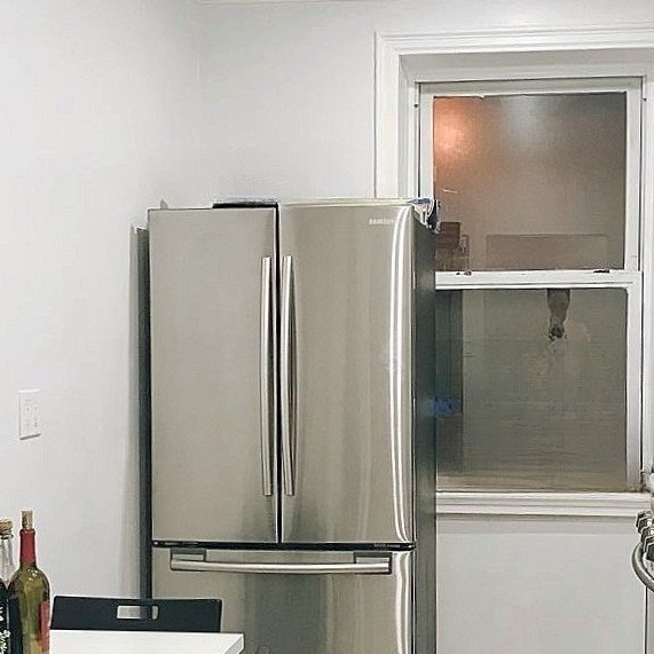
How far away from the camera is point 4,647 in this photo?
89.6 inches

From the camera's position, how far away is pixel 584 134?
4.58 meters

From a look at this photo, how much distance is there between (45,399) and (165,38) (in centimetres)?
145

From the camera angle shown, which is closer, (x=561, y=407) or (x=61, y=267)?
(x=61, y=267)

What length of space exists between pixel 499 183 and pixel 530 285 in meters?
0.39

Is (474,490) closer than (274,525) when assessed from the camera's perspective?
No

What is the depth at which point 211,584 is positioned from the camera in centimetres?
388

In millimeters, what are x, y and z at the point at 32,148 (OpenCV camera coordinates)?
(-709, -430, 3166)

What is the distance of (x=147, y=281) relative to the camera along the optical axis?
156 inches

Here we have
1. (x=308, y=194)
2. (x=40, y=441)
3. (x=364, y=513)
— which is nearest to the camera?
(x=40, y=441)

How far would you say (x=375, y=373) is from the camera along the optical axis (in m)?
3.76

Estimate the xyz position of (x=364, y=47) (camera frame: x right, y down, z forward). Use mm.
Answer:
(132, -957, 4448)

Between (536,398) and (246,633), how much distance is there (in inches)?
53.9

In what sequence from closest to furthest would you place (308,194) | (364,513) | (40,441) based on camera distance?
(40,441) → (364,513) → (308,194)

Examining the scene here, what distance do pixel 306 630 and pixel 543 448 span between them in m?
1.19

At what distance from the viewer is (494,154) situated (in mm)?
4627

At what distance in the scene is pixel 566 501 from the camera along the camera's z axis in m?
4.35

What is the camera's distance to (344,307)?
3.77m

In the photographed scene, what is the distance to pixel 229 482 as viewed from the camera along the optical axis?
3.84 metres

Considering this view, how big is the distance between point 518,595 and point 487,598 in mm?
109

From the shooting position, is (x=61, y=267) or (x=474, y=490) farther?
(x=474, y=490)

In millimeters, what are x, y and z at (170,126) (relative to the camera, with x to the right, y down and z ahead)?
(-503, -643, 4197)

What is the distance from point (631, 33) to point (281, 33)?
3.92 feet
